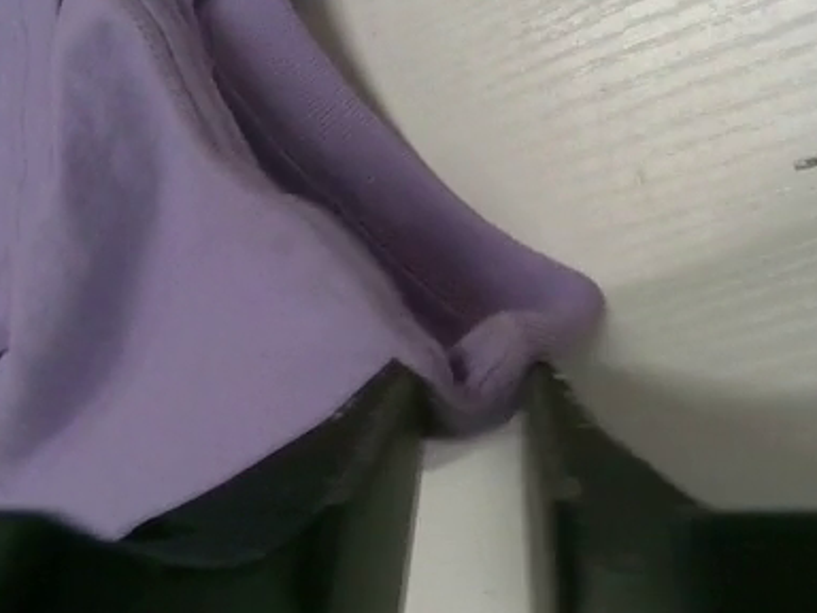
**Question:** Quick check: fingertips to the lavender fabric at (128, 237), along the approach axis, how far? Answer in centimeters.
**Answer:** 4.7

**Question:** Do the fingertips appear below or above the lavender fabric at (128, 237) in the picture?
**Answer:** below

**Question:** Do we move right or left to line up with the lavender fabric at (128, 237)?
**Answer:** left

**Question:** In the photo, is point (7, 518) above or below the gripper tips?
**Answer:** below

